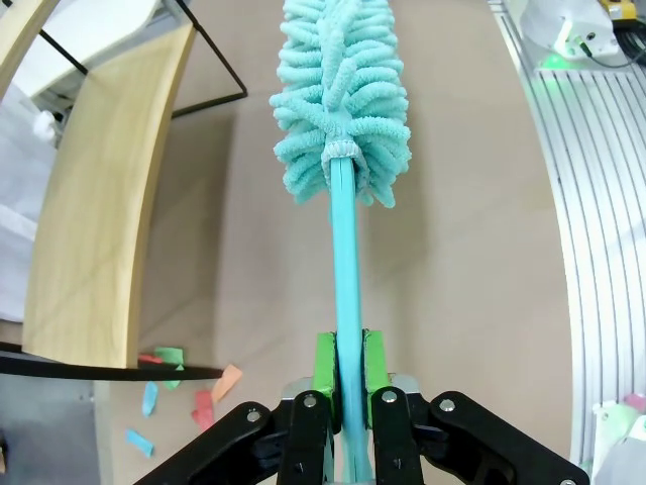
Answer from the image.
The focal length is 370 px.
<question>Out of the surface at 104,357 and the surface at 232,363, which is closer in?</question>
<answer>surface at 104,357</answer>
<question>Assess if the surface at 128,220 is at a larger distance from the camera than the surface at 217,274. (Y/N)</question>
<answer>N</answer>
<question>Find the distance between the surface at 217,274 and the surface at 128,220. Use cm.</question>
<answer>16.3</answer>
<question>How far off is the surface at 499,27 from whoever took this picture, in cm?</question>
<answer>44.6</answer>
